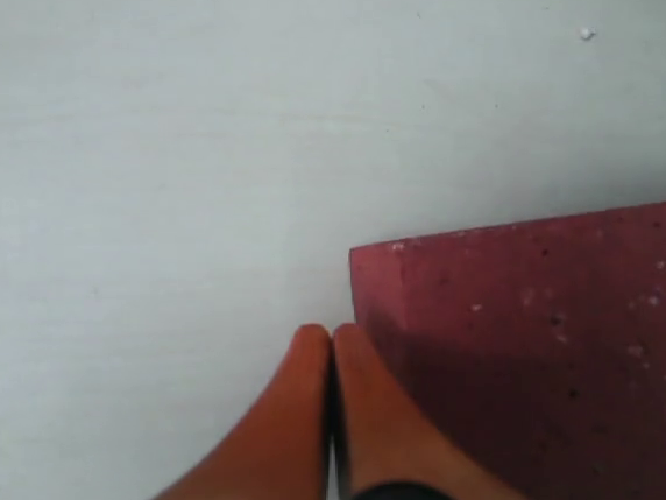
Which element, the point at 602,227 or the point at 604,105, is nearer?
the point at 602,227

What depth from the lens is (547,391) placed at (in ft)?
0.355

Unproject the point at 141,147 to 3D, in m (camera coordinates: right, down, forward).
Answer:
(-0.054, -0.029, 0.159)

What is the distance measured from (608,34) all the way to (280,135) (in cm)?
11.5

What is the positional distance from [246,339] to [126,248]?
0.137 feet

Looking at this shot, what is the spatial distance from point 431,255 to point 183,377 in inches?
3.42

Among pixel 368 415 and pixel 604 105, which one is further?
pixel 604 105

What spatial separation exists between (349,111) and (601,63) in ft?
0.285

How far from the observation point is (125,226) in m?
0.158

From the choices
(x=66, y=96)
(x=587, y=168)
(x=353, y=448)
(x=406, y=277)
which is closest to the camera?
(x=353, y=448)

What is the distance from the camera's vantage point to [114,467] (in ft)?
0.510

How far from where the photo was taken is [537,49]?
0.184 m

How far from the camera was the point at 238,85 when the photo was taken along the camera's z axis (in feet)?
0.542

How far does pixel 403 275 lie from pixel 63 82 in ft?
0.371

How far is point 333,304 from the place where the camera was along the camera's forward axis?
0.168 m

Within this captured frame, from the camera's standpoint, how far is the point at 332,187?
0.170 meters

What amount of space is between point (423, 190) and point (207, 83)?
0.072m

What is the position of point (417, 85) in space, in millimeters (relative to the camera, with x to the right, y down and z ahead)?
(26, -51, 176)

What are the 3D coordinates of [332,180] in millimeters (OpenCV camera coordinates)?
(0, -21, 170)

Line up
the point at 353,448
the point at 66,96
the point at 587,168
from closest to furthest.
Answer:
the point at 353,448 < the point at 66,96 < the point at 587,168

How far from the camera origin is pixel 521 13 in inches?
7.22

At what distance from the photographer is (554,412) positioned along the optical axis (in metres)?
0.108

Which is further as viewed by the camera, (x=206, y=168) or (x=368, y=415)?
(x=206, y=168)
